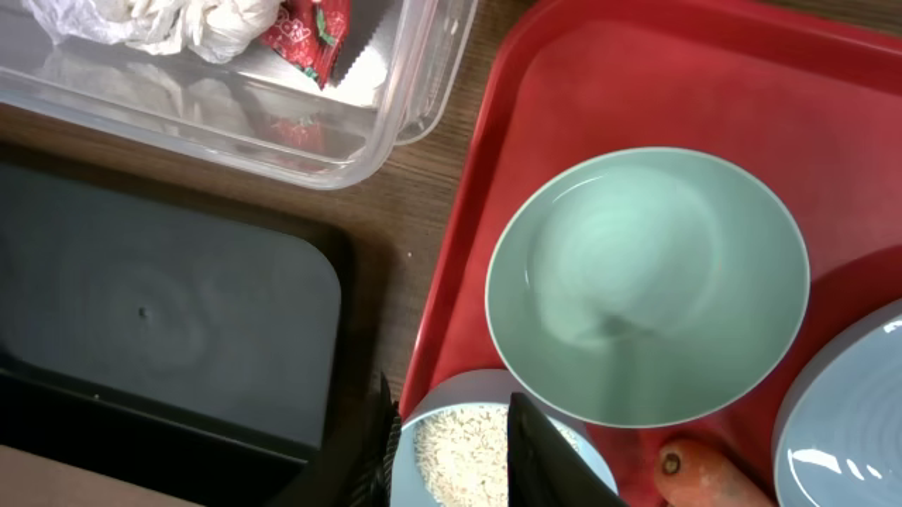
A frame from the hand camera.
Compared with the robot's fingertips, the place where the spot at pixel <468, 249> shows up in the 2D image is higher.
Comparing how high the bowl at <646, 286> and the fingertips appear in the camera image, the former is higher.
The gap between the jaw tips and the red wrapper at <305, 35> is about 0.17 m.
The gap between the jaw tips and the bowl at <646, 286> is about 0.16 m.
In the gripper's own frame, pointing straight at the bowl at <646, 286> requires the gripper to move down.
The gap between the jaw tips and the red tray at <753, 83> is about 0.19 m.
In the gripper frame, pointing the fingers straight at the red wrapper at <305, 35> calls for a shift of 0.06 m left and 0.07 m up.
